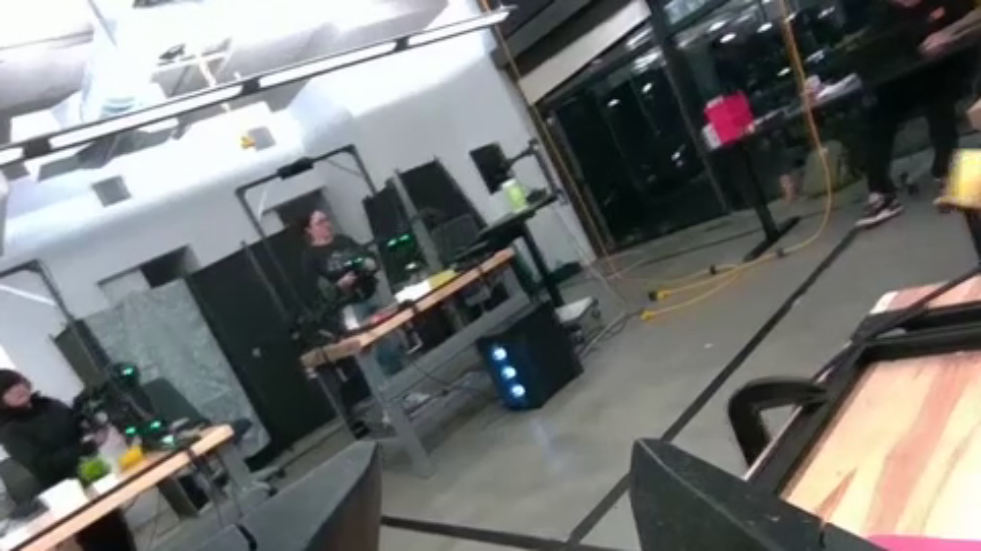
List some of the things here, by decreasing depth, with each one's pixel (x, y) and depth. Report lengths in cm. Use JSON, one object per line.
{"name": "black computer tower", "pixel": [528, 362], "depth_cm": 387.7}
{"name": "pink cloth", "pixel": [729, 116], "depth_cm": 379.6}
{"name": "wooden workbench", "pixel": [357, 342], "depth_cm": 359.9}

